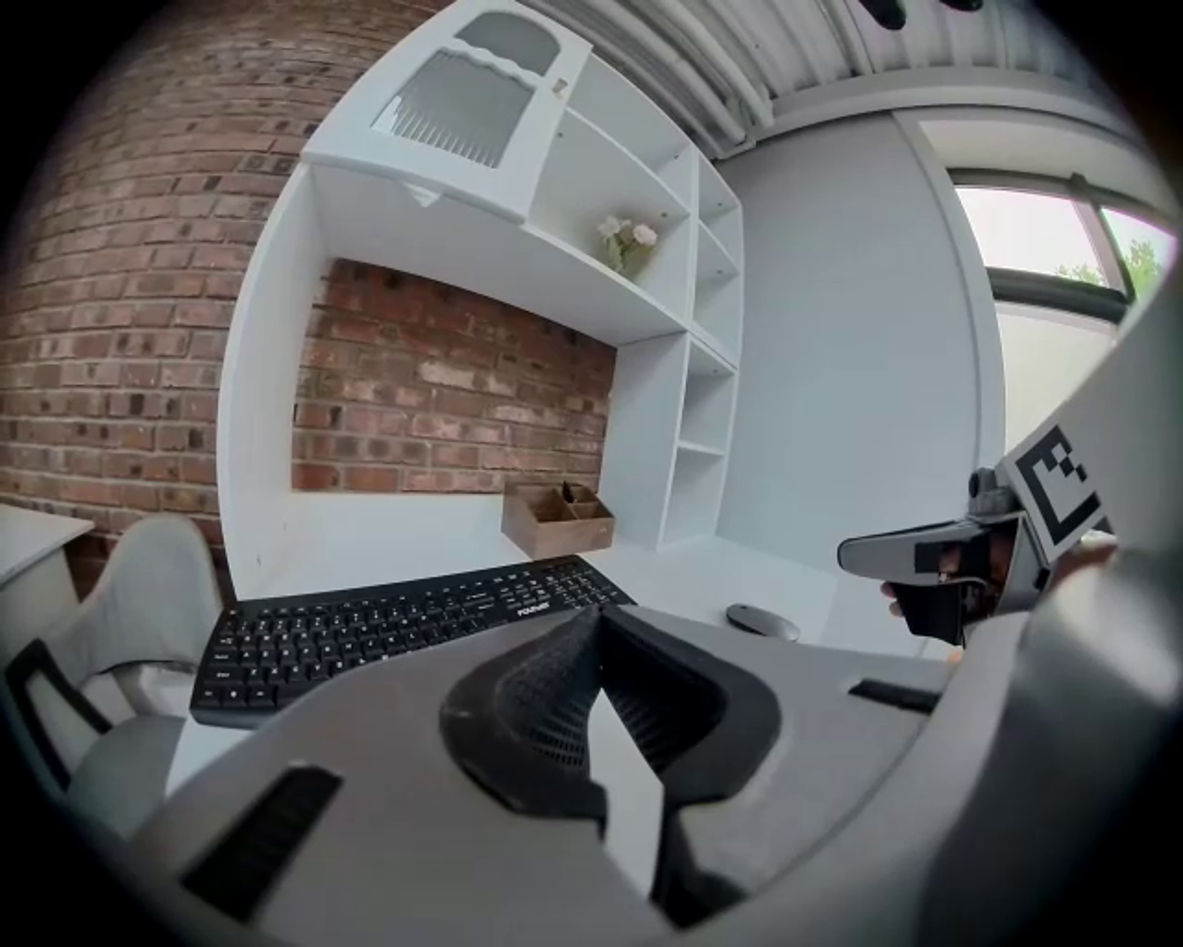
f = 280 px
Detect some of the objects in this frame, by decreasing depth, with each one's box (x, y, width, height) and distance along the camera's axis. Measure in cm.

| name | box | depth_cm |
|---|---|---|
| brown wooden box | [501, 485, 113, 74] | 59.7 |
| computer mouse | [726, 603, 74, 39] | 31.7 |

